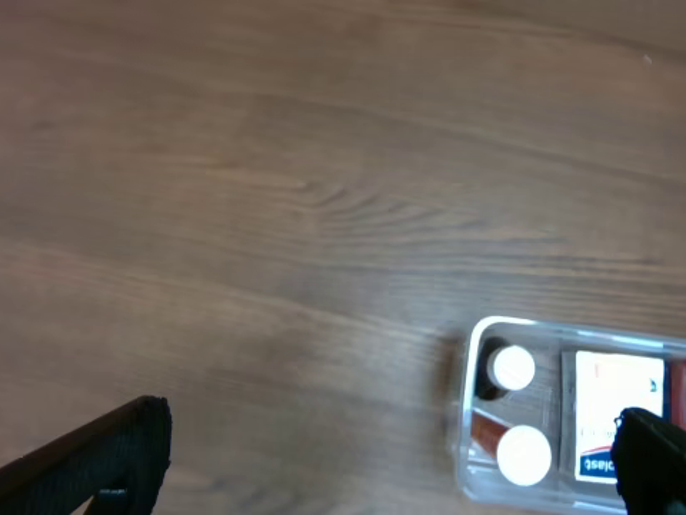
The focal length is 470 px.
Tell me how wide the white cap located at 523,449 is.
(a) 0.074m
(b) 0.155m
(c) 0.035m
c

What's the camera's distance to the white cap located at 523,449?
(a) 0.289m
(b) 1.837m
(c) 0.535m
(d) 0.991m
a

